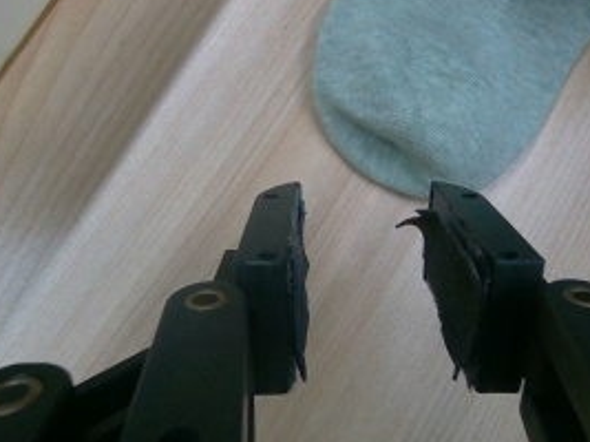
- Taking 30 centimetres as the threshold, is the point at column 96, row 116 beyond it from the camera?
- no
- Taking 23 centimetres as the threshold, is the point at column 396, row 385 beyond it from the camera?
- no
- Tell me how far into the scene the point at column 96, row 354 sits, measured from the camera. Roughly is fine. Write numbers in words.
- fourteen centimetres
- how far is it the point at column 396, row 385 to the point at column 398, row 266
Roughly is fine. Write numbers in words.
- four centimetres
